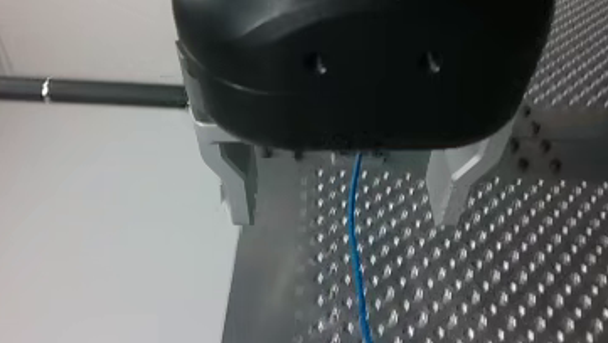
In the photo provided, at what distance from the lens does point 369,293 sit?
35.9cm

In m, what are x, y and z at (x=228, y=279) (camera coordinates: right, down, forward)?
(-0.058, 0.083, 0.388)

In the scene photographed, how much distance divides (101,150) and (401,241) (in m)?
0.318

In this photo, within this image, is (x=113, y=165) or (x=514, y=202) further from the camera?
(x=113, y=165)

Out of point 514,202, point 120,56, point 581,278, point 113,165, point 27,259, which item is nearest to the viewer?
point 581,278

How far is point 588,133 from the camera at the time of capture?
526 millimetres

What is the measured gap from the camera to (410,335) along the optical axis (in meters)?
0.337

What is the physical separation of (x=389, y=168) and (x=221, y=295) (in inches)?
7.61

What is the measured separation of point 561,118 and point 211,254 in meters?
0.395

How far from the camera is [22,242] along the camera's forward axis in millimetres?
418

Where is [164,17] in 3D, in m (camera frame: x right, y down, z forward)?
(-0.456, -0.502, 1.694)

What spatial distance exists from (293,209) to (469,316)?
159 mm

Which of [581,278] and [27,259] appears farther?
[27,259]

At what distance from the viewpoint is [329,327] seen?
0.337 m

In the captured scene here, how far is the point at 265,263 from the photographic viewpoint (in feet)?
1.243

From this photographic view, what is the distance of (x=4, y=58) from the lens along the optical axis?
179.0 centimetres

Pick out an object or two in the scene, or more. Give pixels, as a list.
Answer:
- cable [352,248]

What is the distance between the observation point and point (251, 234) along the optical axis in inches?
15.79
